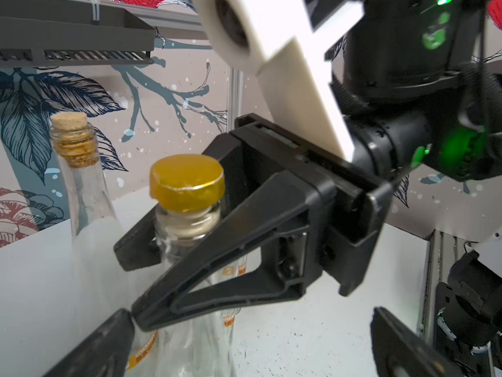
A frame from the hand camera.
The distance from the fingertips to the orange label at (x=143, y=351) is 0.244 m.
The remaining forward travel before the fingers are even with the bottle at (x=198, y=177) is 0.025 m.
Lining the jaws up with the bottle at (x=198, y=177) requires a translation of 0.021 m left and 0.046 m up.
